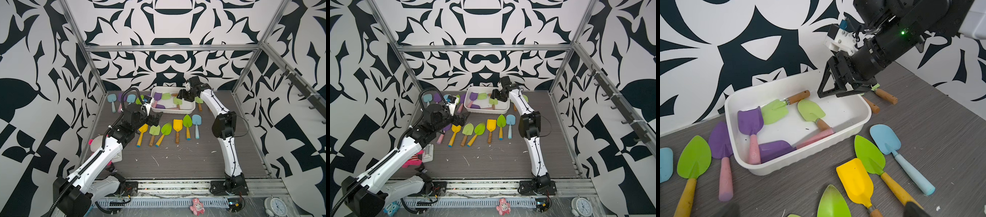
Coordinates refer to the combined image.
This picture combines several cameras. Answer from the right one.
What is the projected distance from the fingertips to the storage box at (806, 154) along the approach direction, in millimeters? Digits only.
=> 251
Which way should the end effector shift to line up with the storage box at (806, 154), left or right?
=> left
